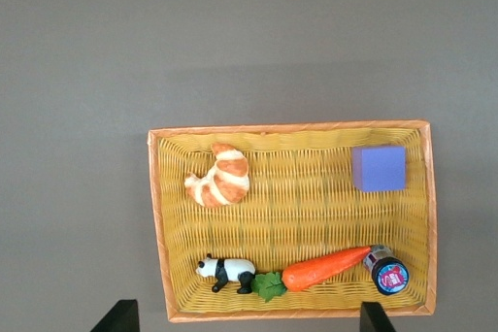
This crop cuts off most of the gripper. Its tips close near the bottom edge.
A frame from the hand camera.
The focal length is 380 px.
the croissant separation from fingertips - 38.4 centimeters.
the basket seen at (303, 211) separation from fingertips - 43.2 centimeters.
